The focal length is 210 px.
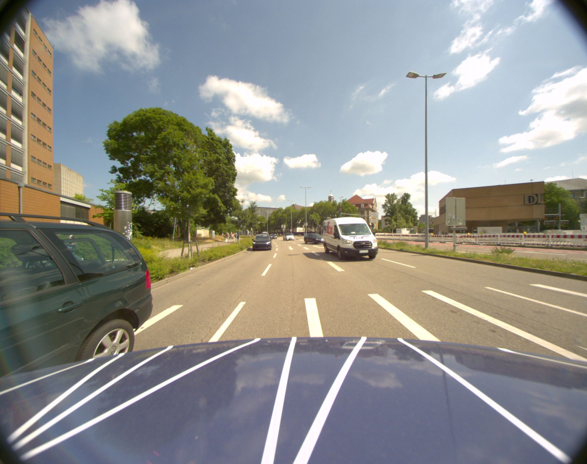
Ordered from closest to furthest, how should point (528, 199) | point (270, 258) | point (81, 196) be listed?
point (270, 258), point (528, 199), point (81, 196)

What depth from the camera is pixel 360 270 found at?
872cm

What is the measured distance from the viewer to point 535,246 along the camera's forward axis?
59.2ft

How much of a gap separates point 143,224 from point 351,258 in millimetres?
37030

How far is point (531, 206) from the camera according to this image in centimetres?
2637

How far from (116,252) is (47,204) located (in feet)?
76.1

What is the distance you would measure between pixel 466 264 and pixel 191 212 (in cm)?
1328

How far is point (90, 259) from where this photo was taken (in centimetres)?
248

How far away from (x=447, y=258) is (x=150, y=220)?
39.5 m

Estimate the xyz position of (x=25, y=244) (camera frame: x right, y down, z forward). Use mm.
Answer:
(-2306, 90, 1763)

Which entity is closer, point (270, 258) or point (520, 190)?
point (270, 258)

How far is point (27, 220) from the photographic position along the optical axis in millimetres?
14899

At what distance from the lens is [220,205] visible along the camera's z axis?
1118 inches

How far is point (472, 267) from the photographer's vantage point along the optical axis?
853 cm

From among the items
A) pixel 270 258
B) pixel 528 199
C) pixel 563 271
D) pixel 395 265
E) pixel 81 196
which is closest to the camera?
pixel 563 271

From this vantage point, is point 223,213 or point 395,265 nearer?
point 395,265

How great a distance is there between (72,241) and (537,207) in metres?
40.9

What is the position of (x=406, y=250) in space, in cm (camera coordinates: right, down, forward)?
(796, 112, 1470)

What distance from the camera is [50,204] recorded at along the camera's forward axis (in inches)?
682

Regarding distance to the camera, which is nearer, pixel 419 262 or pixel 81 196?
pixel 419 262

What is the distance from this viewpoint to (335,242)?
12163 millimetres

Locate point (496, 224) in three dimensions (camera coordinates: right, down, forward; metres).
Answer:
(30.25, -1.42, 30.87)

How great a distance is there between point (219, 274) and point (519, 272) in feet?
36.4
